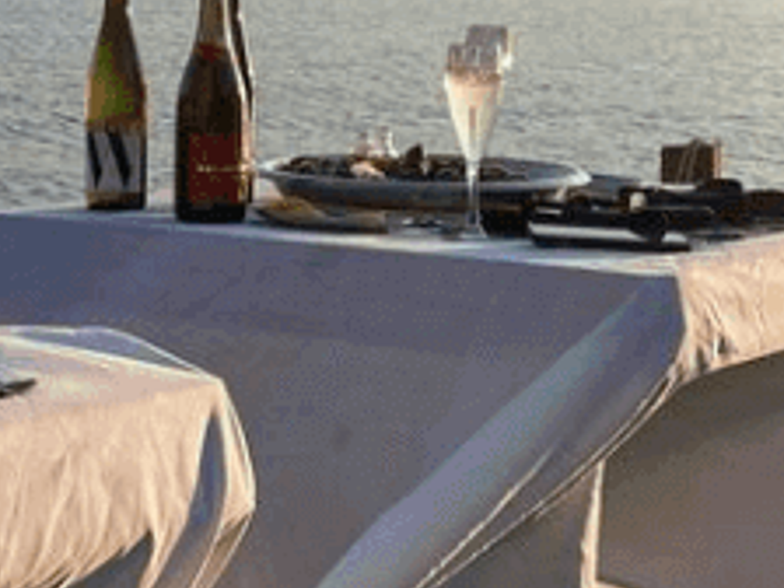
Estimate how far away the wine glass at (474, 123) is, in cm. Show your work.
Endpoints: (507, 28), (466, 228)
Actual span: about 30.7 cm
Apparent span = sqrt((507 - 466)^2 + (228 - 28)^2) = 204 px
Focal length: about 2650 px
Depth = focal length * actual span / apparent span = 2650 * 30.7 / 204 = 398.8 cm
